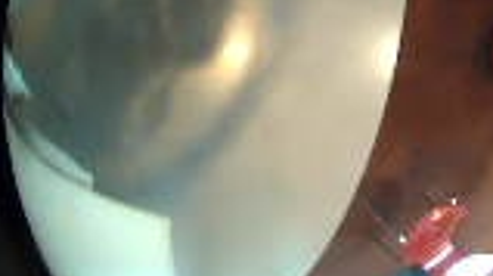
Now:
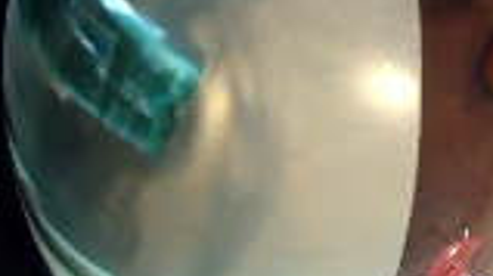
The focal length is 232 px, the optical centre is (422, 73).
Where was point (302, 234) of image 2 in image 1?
[294, 73]
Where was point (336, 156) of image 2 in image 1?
[333, 13]
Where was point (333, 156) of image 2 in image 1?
[330, 12]
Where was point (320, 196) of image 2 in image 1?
[315, 43]
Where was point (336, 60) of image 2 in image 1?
out of view
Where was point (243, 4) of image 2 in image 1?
out of view
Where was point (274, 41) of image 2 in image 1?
out of view
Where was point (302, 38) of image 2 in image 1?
out of view
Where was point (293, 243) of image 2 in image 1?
[285, 79]
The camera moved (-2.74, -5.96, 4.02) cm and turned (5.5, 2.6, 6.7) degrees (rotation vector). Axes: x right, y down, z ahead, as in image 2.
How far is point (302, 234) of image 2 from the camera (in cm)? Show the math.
Same point in image 1: (294, 73)
Lens distortion: too large to triangulate
Depth ≈ 9.7 cm
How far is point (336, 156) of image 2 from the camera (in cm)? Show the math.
Same point in image 1: (333, 13)
Lens distortion: too large to triangulate
Depth ≈ 10.8 cm
